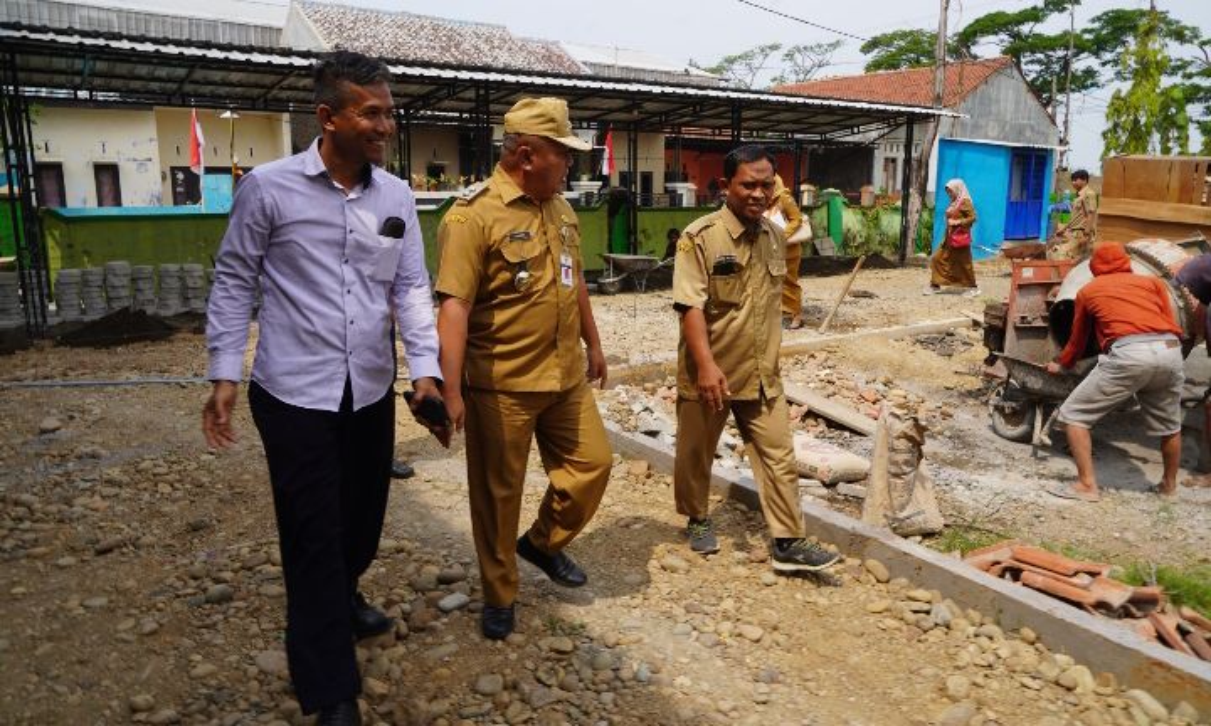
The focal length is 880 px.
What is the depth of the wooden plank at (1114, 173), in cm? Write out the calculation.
Opposite edges: (1117, 155), (1112, 197)
Actual size ≈ 41.2 cm
Size in pixels = √((1117 - 1112)² + (197 - 155)²) = 42 px
Depth = focal length · actual size / size in pixels = 880 · 41.2 / 42 = 863.2 cm
